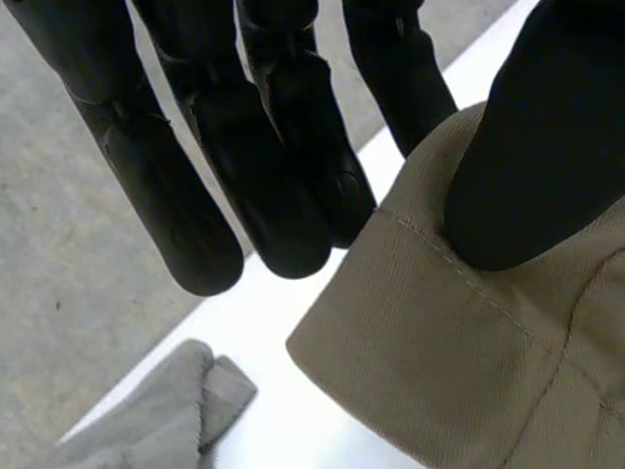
<question>Tell me the distance from the viewpoint to the surface at column 293, row 383.</question>
<answer>About 0.383 meters from the camera.</answer>
<question>Say the depth of the surface at column 262, row 413.</question>
<answer>It's 0.378 meters away.</answer>
<question>Camera distance of the surface at column 282, row 358?</question>
<answer>0.418 meters, roughly.</answer>
<question>camera to the surface at column 364, row 151 distance pls</question>
<answer>I'd say 0.683 meters.</answer>
<question>Let me know the depth of the surface at column 28, row 414.</question>
<answer>Approximately 0.593 meters.</answer>
<question>I'm trying to tell which is farther from the camera, the surface at column 130, row 401 or the surface at column 290, row 454.</question>
<answer>The surface at column 130, row 401 lies farther out.</answer>
